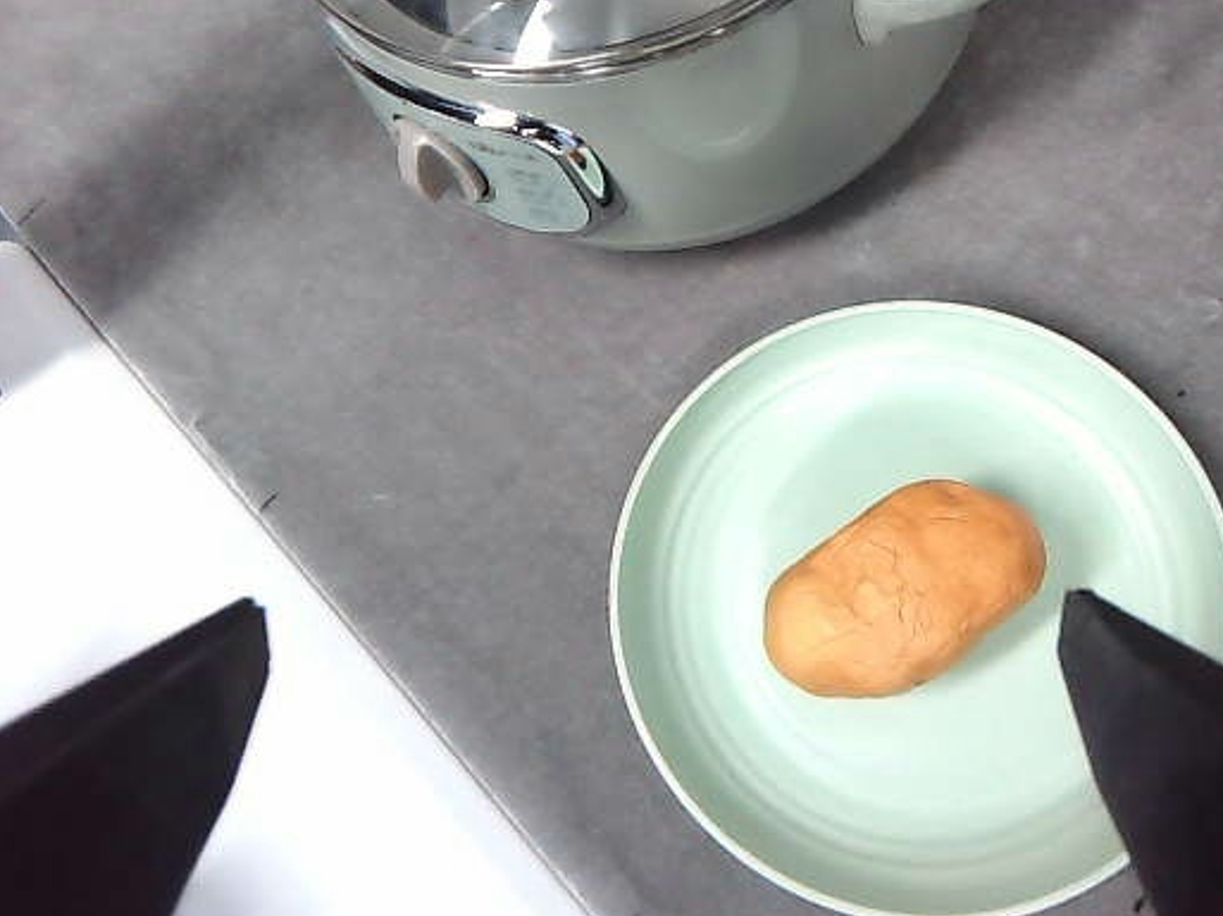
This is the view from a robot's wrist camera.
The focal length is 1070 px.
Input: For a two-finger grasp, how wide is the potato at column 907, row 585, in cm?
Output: ~5.0 centimeters
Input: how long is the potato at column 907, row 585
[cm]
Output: ~9.1 centimeters
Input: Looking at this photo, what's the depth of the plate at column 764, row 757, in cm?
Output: ~36.5 centimeters
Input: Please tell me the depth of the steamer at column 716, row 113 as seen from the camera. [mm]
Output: ~342 millimeters
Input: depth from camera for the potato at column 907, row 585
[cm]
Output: ~32.5 centimeters
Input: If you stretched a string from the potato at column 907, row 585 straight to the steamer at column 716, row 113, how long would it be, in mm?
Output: ~158 millimeters
